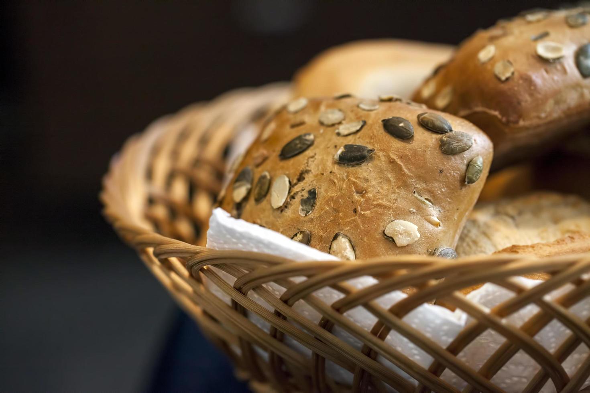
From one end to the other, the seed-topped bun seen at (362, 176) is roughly 7.5 centimetres.
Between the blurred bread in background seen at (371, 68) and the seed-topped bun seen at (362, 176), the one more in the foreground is the seed-topped bun.
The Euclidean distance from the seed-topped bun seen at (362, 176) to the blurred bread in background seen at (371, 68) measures 17.0 centimetres.
